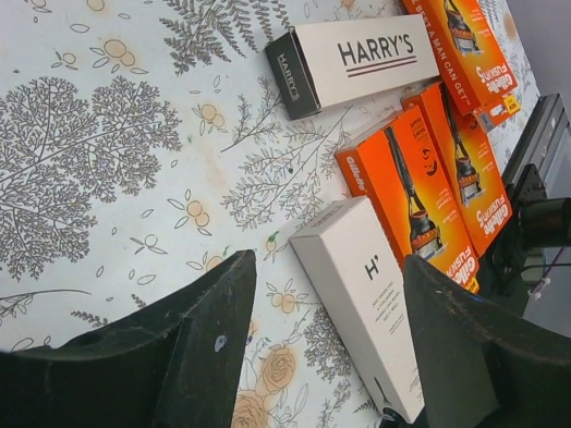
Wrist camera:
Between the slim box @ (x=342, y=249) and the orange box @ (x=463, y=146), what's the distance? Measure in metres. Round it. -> around 0.22 m
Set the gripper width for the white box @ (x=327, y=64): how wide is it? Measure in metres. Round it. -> around 0.05 m
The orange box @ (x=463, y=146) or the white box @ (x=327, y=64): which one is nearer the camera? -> the white box
